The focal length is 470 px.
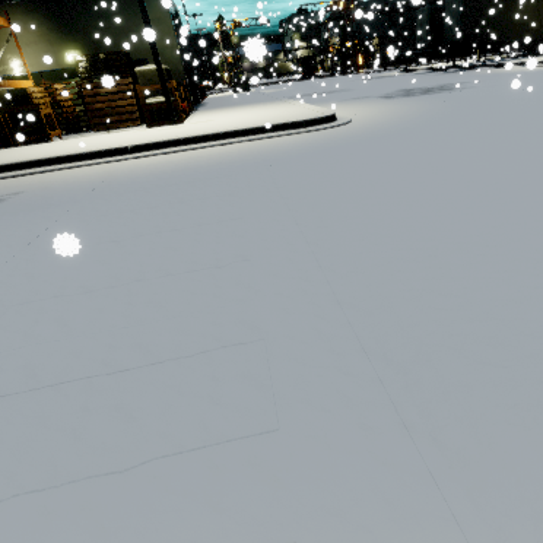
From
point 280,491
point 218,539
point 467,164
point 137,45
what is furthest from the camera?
point 137,45

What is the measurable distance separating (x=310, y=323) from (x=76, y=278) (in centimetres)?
249

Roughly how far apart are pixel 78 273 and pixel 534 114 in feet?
30.5

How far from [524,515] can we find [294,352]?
4.70 feet

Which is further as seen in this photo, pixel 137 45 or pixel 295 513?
pixel 137 45

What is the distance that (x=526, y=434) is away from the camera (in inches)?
65.0

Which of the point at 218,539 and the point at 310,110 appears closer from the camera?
the point at 218,539

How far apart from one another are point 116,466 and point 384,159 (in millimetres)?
6337

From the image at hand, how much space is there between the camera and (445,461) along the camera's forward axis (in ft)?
5.32

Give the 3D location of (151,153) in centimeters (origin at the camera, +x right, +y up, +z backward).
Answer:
(-271, 270, -1201)

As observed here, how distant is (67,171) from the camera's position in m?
11.6

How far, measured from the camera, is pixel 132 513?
69.3 inches

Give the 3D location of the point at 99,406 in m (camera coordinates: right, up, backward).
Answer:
(-0.84, -0.69, -2.46)

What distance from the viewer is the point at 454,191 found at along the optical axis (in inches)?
196

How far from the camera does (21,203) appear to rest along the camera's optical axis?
854cm

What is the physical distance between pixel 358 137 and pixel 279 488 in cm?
917

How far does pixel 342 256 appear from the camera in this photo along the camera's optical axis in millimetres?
3792

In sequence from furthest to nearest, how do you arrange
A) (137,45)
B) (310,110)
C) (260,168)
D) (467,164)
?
(137,45)
(310,110)
(260,168)
(467,164)

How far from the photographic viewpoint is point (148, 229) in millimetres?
5577

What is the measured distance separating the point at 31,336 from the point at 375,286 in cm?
234

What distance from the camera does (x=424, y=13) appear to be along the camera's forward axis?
122 feet

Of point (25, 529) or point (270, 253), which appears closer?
point (25, 529)

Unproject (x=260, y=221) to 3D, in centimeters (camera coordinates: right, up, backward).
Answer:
(-8, 52, -513)
